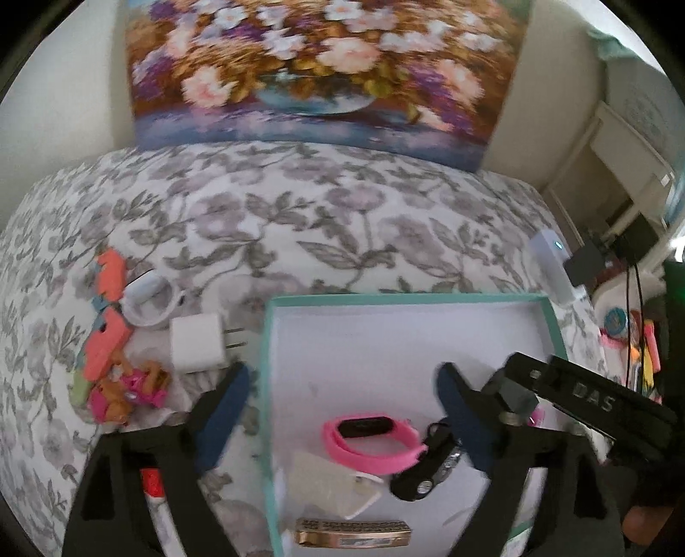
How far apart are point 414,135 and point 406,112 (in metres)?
0.039

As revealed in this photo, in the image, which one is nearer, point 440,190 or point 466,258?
point 466,258

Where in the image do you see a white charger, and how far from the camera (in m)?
(197, 345), 0.166 m

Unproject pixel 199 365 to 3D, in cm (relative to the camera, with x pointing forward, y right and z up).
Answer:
(16.5, -10.2, -5.1)

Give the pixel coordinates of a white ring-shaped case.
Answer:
(150,296)

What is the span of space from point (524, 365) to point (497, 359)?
8.8cm

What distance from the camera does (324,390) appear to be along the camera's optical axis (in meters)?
0.188

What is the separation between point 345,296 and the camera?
7.80 inches

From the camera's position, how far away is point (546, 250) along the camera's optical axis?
0.287 metres

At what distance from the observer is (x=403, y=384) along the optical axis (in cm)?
19.6

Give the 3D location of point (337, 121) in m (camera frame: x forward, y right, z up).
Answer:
(0.316, -0.006, 0.245)

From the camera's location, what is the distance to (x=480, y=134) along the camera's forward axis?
0.314 m

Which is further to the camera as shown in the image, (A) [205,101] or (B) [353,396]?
(A) [205,101]

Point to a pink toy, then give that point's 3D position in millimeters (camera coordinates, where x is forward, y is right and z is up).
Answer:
(132,391), at (138, -153, -72)

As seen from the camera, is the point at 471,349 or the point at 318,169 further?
the point at 318,169

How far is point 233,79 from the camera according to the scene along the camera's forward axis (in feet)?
0.822

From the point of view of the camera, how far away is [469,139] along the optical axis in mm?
323

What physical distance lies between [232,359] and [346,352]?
9.0cm

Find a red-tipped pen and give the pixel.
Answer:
[154,493]

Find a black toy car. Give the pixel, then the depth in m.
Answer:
(424, 467), 0.145 m

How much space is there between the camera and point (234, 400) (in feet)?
0.286

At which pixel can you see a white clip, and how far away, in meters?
[338, 480], 0.117 meters

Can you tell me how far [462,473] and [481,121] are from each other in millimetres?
447
